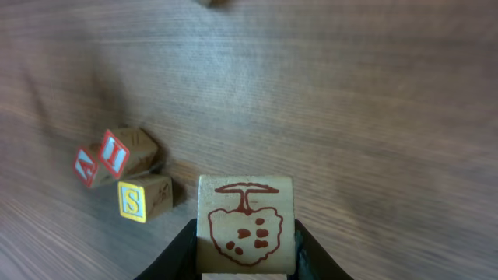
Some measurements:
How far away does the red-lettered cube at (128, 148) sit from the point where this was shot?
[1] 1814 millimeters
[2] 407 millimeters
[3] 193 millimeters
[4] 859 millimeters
3
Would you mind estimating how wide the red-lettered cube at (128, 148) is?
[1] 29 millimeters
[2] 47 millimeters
2
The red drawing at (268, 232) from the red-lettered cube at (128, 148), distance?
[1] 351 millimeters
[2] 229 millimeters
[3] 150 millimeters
3
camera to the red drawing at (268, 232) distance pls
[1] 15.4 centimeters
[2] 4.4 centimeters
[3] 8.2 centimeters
3
